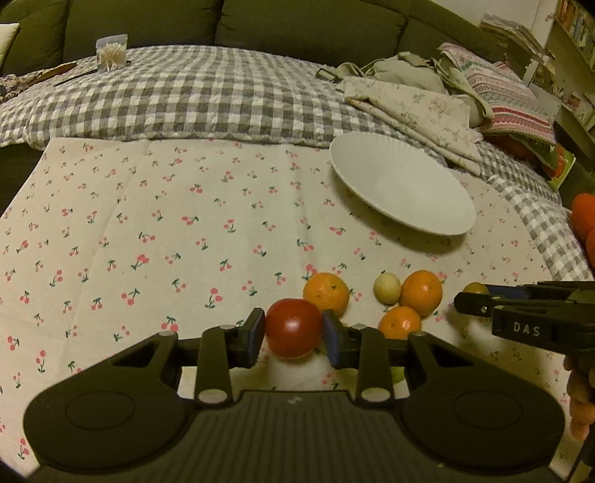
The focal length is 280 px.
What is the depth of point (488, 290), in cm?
20.4
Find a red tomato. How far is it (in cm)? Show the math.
Location: (294, 321)
Opposite edges: (293, 298), (293, 358)
Size in the image = 358 - 298 = 60 px
Real size ≈ 3.4 cm
Depth = focal length * real size / size in the image = 280 * 3.4 / 60 = 15.9 cm
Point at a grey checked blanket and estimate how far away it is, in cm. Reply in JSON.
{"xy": [174, 91], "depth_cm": 32.5}
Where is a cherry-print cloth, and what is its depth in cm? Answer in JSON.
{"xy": [125, 242], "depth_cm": 22.2}
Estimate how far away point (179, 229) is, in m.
0.245
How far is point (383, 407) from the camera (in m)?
0.057
